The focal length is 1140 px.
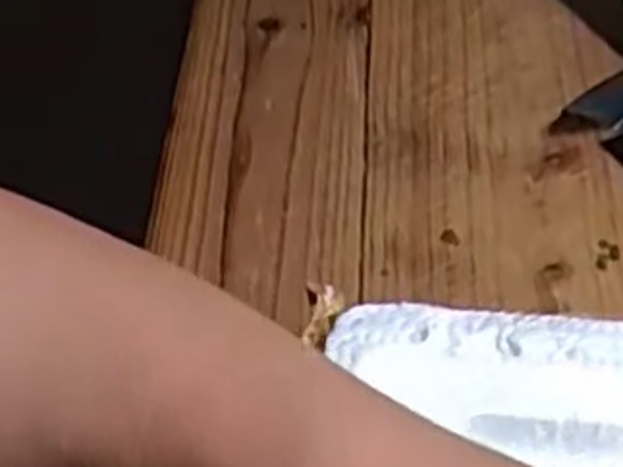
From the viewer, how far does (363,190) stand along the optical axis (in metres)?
0.463

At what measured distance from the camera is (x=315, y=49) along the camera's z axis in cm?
52.1

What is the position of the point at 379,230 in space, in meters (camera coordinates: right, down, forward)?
(0.026, -0.002, 0.447)

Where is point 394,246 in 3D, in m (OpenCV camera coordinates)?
(0.032, 0.004, 0.440)

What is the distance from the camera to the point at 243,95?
49.5 cm

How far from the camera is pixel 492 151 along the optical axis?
0.476 m

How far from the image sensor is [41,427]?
0.804 feet

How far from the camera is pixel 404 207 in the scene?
45.7 cm

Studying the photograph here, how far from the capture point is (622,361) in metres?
0.348

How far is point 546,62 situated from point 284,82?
0.120 metres

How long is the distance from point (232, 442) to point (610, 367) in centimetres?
15.5

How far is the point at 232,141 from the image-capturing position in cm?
48.2

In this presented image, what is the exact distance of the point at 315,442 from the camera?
231 mm

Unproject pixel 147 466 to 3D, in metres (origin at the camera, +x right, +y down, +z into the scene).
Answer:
(-0.034, 0.048, 0.239)
